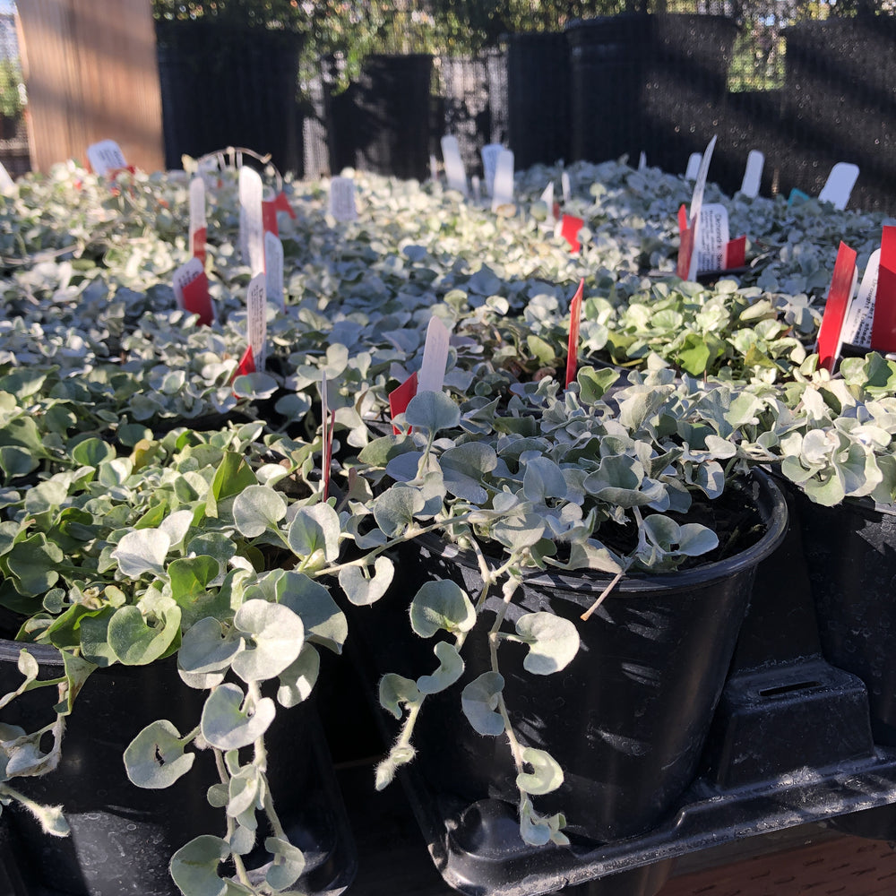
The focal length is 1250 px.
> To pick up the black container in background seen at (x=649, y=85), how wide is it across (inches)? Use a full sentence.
Side to side, the width of the black container in background seen at (x=649, y=85) is about 13.3 inches.
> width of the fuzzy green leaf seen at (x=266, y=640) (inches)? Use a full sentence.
The breadth of the fuzzy green leaf seen at (x=266, y=640) is about 1.2 inches.
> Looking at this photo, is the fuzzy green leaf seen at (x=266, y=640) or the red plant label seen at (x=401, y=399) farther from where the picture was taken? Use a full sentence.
From the camera's viewpoint, the farther of the fuzzy green leaf seen at (x=266, y=640) and the red plant label seen at (x=401, y=399) is the red plant label.
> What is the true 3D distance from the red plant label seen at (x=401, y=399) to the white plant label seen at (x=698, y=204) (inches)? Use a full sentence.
The actual distance between the red plant label seen at (x=401, y=399) and the white plant label seen at (x=698, y=204) is close to 18.6 inches.
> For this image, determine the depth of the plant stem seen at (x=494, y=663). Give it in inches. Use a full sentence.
From the lens, the plant stem seen at (x=494, y=663) is about 22.3 inches away.
